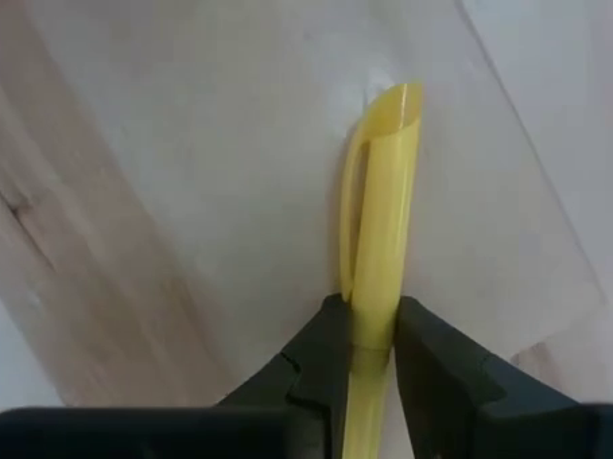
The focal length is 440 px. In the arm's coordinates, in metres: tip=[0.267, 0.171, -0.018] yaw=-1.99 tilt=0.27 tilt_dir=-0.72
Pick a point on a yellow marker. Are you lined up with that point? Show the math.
Yellow marker: at (375, 253)
Going straight down, the gripper lands at: (369, 316)
Error right in the picture ≈ -0.001 m
Error up in the picture ≈ 0.017 m
Picture right, in the arm's axes = (cos(yaw), sin(yaw)) = (cos(-1.99), sin(-1.99)) = (-0.407, -0.913)
Picture up, in the arm's axes = (-sin(yaw), cos(yaw)) = (0.913, -0.407)
Move = error right * picture right + error up * picture up = -0.001 * (-0.407, -0.913) + 0.017 * (0.913, -0.407) = (0.016, -0.006) m
New position = tip + move = (0.267, 0.171) + (0.016, -0.006) = (0.283, 0.165) m
Distance to move = sqrt(0.016^2 + (-0.006)^2) = 0.017 m
Lined up (within 0.02 m)? 0.017 < 0.02, so yes
